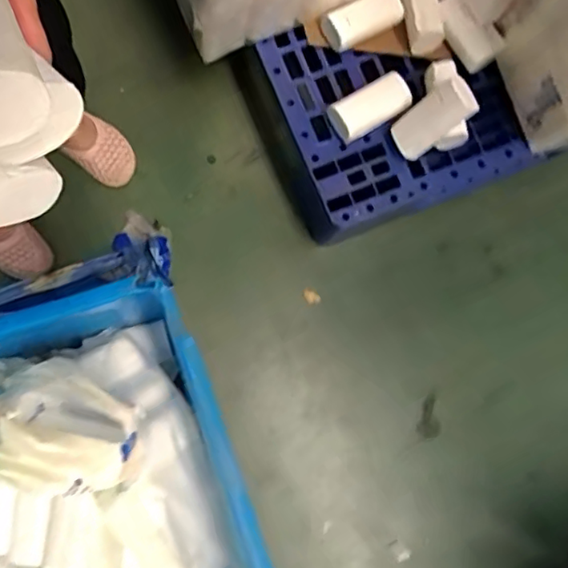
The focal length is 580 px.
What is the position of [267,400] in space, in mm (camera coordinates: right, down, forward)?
(-35, 223, 1101)

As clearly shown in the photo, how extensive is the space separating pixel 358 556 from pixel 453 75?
2.716ft

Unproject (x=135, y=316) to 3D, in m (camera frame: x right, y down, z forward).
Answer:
(-0.220, 0.048, 0.833)

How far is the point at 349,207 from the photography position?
3.297 ft

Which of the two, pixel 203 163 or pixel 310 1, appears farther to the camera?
pixel 203 163

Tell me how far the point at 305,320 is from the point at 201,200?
1.011ft

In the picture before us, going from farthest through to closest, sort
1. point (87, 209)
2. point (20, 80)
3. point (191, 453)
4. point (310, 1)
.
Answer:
point (87, 209) > point (310, 1) > point (191, 453) > point (20, 80)

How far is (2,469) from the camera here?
0.57 metres

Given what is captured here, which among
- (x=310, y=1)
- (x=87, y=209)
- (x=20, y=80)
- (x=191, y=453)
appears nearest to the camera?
(x=20, y=80)

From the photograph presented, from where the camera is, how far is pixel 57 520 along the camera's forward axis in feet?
2.17

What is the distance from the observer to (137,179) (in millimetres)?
1104

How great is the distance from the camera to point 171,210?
1.12 m

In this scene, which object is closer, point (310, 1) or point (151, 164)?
point (310, 1)

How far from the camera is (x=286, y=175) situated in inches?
44.89

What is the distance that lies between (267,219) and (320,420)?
1.298 ft

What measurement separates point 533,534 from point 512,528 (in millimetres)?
42

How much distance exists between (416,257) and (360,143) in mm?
267

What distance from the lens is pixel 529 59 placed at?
0.96 m

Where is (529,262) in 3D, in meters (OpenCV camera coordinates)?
(0.454, -0.039, 1.177)

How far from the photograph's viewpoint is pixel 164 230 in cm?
107.3

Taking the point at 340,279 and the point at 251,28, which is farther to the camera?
the point at 340,279

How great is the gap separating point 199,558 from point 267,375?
1.393 ft

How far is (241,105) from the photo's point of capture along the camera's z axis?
1.14 m
